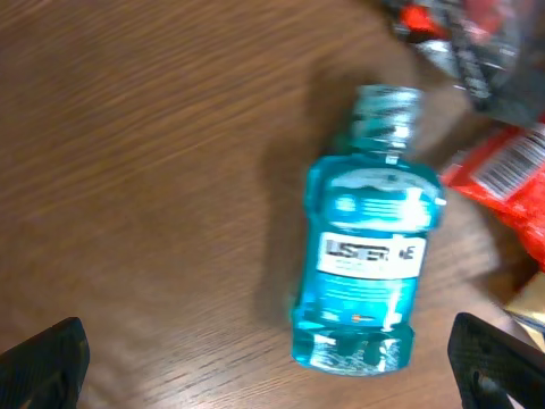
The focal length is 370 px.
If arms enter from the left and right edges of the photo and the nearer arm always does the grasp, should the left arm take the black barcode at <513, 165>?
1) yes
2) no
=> 2
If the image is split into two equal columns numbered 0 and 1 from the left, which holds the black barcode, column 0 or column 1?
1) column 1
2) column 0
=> 1
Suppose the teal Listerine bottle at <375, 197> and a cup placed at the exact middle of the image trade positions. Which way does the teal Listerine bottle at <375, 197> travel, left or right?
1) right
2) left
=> 2
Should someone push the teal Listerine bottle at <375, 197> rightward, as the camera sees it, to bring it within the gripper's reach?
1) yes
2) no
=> 2
